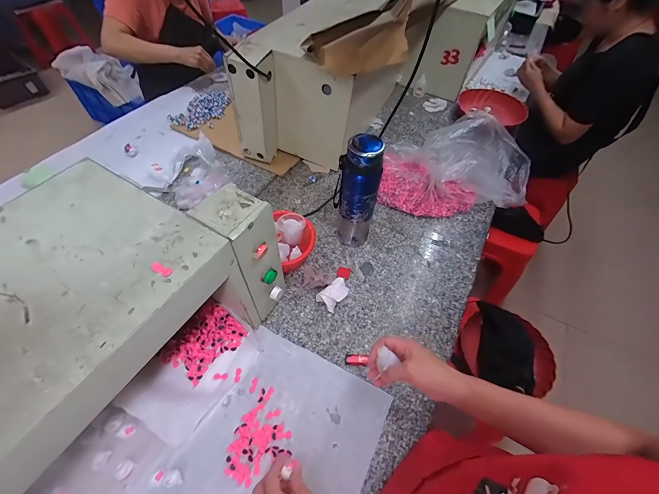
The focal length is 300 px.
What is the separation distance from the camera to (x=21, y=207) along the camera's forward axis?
1.322ft

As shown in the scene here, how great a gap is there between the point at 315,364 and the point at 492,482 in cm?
35.3

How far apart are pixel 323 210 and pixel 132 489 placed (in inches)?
25.78

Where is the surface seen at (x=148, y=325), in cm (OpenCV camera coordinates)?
(-32.1, 13.9, 52.9)

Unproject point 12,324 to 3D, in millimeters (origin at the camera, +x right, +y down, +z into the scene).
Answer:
(-328, 80, 308)

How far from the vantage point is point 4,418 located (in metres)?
0.26

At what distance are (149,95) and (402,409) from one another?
1580 mm

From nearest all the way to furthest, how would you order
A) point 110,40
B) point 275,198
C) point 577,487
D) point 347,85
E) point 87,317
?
point 577,487
point 87,317
point 347,85
point 275,198
point 110,40

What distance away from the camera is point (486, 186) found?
2.732ft

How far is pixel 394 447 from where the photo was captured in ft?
1.66

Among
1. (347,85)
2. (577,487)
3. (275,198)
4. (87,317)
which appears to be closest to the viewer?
(577,487)

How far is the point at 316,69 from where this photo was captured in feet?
2.31

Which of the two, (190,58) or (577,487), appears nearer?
(577,487)

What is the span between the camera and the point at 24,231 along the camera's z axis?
1.248 feet

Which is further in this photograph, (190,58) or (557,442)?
(190,58)

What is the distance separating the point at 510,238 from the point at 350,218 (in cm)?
76.0

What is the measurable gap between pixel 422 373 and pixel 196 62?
4.250 feet

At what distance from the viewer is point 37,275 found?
0.34m

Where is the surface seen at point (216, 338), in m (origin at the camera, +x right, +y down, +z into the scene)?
(-0.217, 0.176, 0.572)

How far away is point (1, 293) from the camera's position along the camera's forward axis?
32.8 cm

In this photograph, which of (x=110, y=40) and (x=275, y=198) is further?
(x=110, y=40)

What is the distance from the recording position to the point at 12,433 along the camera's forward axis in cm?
25.6

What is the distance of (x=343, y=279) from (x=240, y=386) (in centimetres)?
29.7
